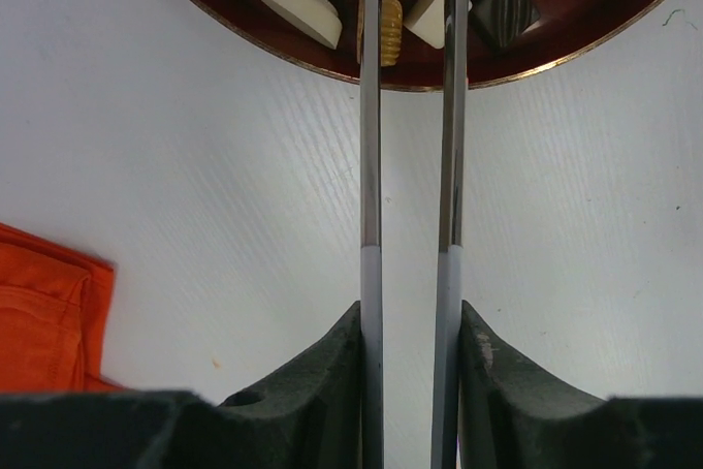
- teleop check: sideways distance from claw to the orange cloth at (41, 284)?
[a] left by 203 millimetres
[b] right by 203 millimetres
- a
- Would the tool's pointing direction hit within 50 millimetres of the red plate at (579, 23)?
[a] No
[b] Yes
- a
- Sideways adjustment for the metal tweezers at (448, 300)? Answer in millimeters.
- Right by 9 millimetres.
